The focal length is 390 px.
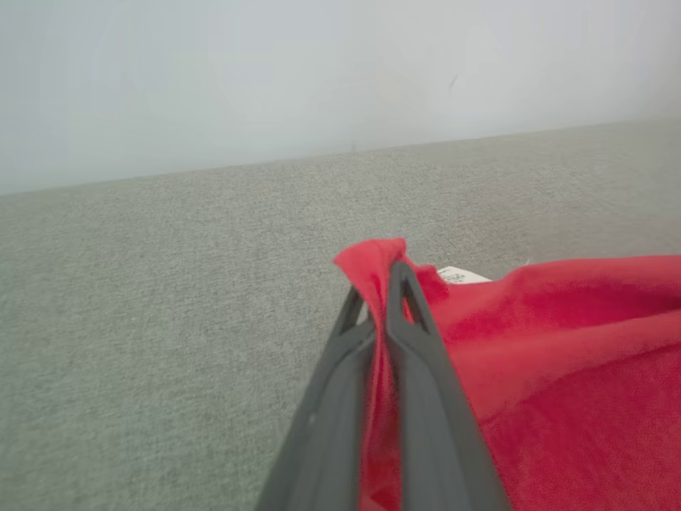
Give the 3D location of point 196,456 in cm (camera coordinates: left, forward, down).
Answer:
(4.7, 12.8, 6.6)

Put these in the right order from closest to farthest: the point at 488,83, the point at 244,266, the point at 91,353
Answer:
1. the point at 91,353
2. the point at 244,266
3. the point at 488,83

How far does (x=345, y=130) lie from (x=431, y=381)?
0.412m

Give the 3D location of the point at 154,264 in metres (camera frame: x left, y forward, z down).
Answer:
(0.092, 0.200, 0.004)

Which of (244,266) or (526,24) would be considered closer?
(244,266)

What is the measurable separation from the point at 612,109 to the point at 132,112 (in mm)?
596

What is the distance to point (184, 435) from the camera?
13.3cm

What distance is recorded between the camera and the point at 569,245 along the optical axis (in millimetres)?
208

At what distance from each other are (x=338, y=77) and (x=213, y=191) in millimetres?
219

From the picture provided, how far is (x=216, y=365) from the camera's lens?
15.3 centimetres

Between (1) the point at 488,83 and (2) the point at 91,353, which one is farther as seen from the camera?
(1) the point at 488,83

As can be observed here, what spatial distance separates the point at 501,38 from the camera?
418 mm

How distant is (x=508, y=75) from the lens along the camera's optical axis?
446 mm

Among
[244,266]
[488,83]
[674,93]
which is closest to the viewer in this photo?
[244,266]

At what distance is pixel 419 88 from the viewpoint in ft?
1.424

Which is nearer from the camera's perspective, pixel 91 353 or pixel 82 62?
pixel 91 353

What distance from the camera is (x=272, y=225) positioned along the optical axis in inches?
8.78

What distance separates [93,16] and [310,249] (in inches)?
11.77

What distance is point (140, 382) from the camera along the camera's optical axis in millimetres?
149

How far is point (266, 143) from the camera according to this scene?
43.3cm

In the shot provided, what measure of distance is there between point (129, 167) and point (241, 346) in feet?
1.094

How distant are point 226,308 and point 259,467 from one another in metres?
0.072

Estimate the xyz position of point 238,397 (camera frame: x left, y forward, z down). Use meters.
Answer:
(0.037, 0.143, 0.052)
